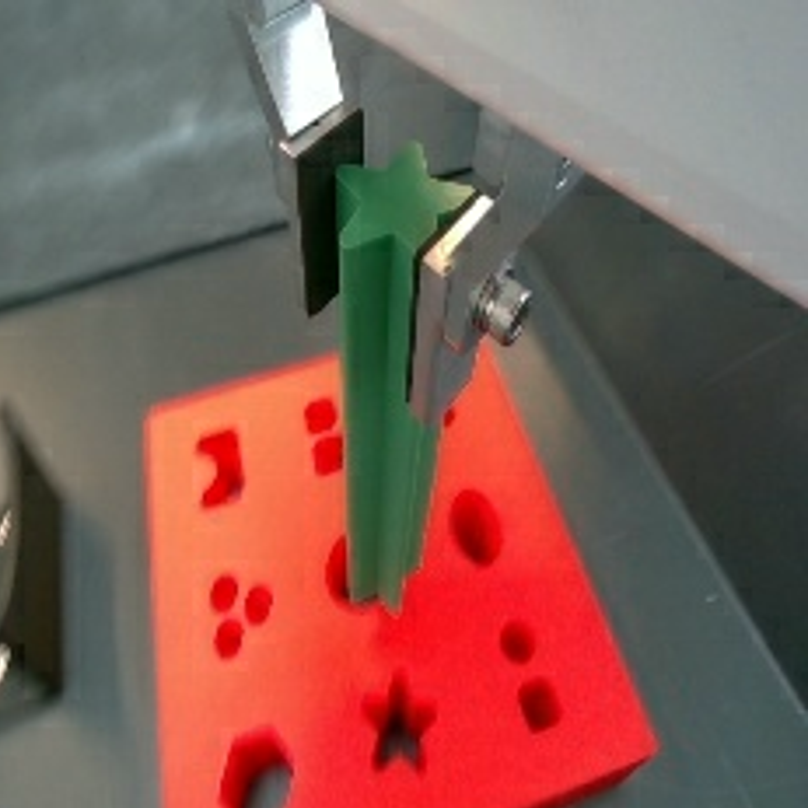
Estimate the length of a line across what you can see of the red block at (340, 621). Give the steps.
Physical size ≈ 22.5 cm
Edge pixels: (160, 672), (575, 557)
Size in pixels = √((575 − 160)² + (672 − 557)²) = 431 px
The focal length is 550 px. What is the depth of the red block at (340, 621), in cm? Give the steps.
Depth = focal length × physical size / size in pixels = 550 × 22.5 / 431 = 28.7 cm
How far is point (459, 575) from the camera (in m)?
0.297
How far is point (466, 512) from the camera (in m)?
0.331
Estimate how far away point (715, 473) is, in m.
0.342
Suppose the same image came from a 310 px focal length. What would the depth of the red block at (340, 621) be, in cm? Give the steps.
Depth = focal length × physical size / size in pixels = 310 × 22.5 / 431 = 16.2 cm
